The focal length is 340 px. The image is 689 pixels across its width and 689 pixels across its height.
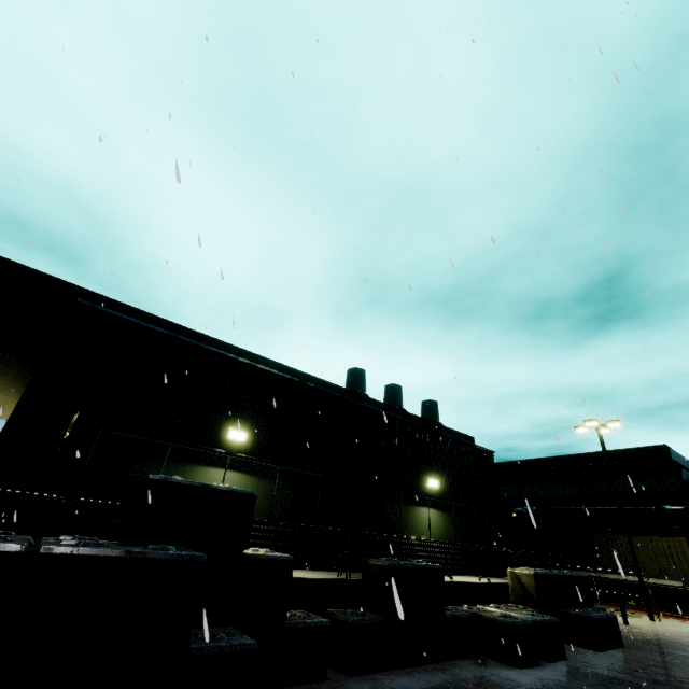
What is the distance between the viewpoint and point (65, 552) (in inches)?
155

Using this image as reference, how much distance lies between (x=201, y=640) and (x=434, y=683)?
183 inches

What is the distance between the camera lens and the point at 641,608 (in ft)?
67.4

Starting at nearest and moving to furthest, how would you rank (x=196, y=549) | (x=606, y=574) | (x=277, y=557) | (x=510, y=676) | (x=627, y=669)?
(x=196, y=549)
(x=277, y=557)
(x=510, y=676)
(x=627, y=669)
(x=606, y=574)

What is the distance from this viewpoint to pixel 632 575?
2288cm

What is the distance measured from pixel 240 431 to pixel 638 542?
28754mm

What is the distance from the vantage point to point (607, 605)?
66.2ft

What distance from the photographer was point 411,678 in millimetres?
6547

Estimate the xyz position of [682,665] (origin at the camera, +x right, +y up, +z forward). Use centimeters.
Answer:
(912, -869, 931)

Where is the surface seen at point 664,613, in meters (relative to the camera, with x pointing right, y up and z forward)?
(18.33, -15.37, 19.72)

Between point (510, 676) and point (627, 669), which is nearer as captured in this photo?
point (510, 676)

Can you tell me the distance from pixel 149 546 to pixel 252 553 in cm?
195

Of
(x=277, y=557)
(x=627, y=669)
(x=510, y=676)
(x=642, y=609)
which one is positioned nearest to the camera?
(x=277, y=557)

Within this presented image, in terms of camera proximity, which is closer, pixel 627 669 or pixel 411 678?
pixel 411 678

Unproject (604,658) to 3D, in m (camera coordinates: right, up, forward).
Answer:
(7.03, -8.49, 9.32)

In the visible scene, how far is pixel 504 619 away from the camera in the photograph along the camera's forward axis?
330 inches

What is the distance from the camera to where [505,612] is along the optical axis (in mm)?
9594

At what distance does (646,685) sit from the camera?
7473 millimetres

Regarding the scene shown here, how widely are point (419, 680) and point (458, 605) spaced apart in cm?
404

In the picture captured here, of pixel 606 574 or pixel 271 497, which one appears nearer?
pixel 271 497

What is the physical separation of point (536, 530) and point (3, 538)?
3874cm

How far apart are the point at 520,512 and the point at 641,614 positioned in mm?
12905

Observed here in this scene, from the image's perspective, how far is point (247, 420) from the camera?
9.67m
